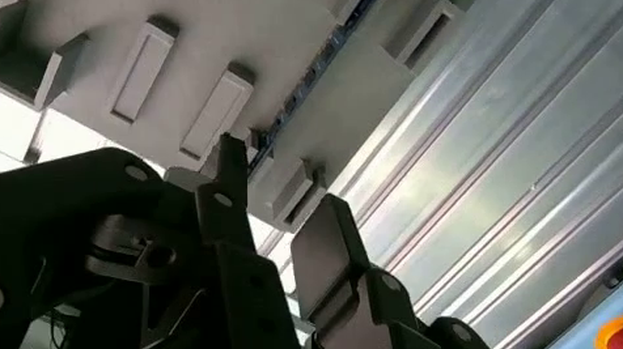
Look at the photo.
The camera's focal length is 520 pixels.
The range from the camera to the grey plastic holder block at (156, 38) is 26 centimetres.
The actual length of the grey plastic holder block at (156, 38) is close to 6 centimetres.
